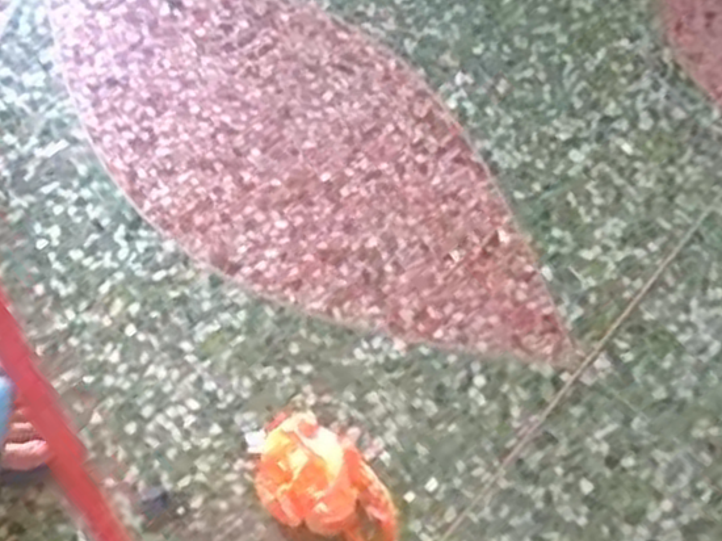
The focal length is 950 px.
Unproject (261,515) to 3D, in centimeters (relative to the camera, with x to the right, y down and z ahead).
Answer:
(-10.9, 26.8, 104.9)

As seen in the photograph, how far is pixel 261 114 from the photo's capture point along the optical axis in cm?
127.7

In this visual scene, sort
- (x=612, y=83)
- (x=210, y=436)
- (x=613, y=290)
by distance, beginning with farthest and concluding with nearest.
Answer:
(x=612, y=83) > (x=613, y=290) > (x=210, y=436)

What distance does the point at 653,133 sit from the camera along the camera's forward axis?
4.280 feet

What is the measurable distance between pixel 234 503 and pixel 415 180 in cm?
47.7

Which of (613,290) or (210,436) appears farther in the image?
(613,290)

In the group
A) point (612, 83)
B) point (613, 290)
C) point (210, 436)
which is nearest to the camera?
point (210, 436)

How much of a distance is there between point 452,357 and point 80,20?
70.5cm

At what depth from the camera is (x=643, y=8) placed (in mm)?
1407

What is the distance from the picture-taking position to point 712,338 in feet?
3.863

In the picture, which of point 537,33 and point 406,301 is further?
point 537,33

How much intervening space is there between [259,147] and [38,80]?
0.324m

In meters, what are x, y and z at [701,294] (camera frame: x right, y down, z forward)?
(0.420, 0.029, 1.203)

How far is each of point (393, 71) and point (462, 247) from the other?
294 millimetres

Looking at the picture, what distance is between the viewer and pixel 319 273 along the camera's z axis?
1.182 meters

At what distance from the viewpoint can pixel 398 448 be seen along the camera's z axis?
1094 millimetres

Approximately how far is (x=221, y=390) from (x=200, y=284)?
141mm

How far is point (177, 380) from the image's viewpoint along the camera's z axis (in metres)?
1.109

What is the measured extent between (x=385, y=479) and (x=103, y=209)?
19.19 inches

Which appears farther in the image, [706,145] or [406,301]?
[706,145]

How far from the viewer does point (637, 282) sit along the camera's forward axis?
1.208m

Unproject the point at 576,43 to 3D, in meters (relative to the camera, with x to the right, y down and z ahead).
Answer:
(0.313, -0.329, 1.385)

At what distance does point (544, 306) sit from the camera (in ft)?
3.888
